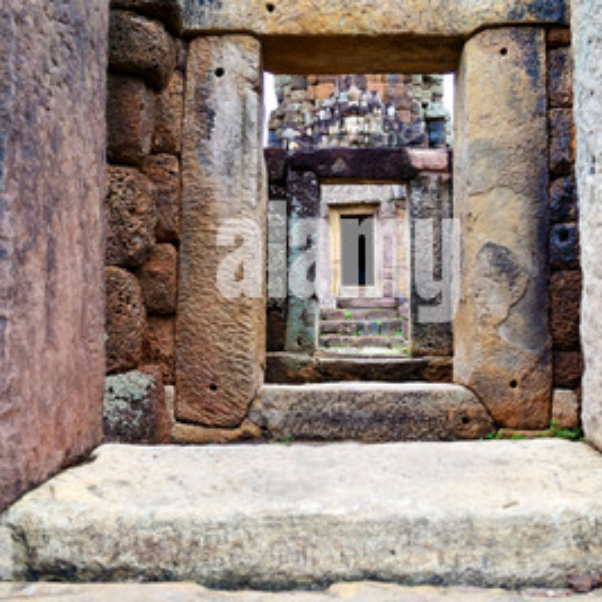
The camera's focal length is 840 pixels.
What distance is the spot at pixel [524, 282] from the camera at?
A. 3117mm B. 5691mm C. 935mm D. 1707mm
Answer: A.
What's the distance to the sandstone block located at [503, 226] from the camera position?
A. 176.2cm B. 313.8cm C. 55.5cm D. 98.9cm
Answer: B.
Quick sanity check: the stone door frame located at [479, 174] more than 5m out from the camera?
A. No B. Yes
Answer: A.
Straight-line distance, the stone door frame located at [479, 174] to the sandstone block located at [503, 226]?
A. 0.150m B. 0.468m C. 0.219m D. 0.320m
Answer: C.
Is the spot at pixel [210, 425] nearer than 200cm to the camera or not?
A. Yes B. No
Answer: B.
